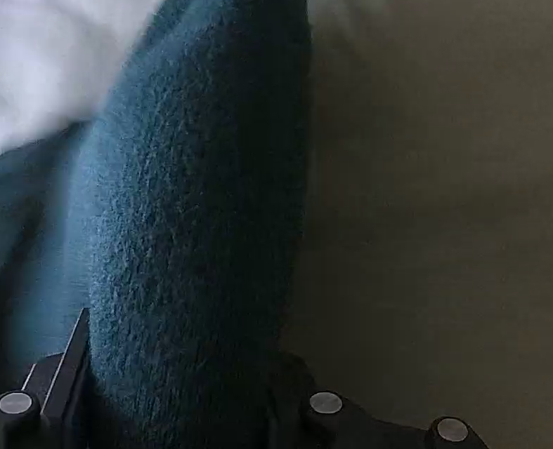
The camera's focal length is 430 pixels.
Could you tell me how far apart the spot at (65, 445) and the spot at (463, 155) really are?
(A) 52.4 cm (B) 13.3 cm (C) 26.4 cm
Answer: B
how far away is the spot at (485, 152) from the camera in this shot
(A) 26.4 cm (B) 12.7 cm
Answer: B
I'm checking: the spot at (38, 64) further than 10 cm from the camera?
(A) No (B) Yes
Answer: B
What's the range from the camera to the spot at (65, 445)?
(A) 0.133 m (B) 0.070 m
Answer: B
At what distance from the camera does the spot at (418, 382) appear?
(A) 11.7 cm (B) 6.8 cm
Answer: A
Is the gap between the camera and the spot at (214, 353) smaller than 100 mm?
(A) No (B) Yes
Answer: B
